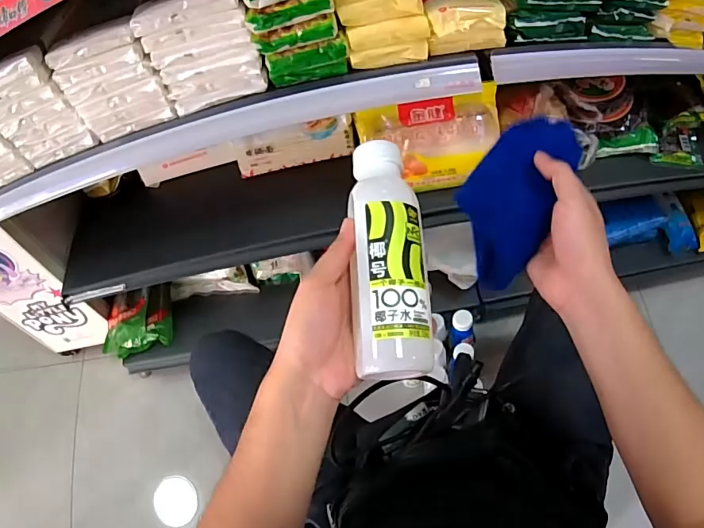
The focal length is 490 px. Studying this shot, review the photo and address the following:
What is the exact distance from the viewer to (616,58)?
613 millimetres

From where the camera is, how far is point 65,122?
62.8 cm

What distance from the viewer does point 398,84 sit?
2.122ft

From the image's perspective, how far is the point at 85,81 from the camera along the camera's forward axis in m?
0.58

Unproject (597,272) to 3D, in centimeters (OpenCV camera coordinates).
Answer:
(18.2, 0.3, 33.0)

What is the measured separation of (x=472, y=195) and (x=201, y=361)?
466 millimetres

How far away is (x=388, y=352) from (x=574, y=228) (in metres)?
0.17

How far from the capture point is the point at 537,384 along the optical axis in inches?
21.75

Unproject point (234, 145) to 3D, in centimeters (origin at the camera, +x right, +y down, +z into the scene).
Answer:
(-23.0, -23.8, 93.0)

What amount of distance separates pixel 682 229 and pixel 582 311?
87.5 centimetres

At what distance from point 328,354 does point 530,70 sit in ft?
1.72

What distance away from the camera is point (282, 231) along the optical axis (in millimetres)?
1067

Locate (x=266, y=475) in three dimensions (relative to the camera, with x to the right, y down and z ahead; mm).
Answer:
(-63, 154, 331)

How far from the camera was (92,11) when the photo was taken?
1.923 feet

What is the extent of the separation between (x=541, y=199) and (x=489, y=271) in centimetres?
8.3

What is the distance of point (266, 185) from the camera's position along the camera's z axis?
3.343 feet

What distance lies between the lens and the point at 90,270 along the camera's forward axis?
43.36 inches
